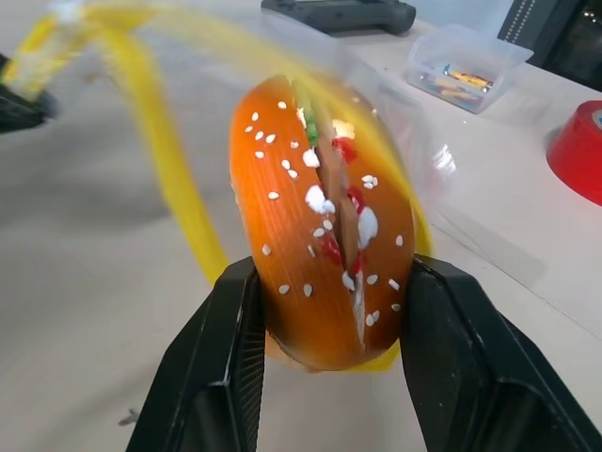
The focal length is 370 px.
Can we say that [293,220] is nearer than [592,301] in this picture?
Yes

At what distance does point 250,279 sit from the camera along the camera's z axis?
76 millimetres

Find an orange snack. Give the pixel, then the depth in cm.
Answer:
(320,245), 7.0 cm

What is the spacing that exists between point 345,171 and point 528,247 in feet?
0.745

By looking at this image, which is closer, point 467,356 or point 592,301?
point 467,356

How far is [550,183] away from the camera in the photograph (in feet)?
1.019

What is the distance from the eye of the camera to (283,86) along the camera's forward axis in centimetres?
8.5

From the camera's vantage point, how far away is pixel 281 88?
3.31 inches

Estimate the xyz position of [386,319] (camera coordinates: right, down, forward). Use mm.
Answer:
(18, 19, 76)

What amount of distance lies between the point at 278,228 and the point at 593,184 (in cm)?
32.9

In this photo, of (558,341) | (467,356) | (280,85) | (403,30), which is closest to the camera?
(467,356)

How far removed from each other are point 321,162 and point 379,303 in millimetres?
31

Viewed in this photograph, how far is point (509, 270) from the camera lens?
23.0 cm

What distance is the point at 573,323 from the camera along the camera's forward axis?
8.12 inches

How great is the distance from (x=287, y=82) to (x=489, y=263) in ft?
0.659

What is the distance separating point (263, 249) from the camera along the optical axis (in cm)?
7.5

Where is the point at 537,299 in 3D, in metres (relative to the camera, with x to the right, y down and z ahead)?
(0.142, 0.042, 0.216)

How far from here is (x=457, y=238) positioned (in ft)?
0.803
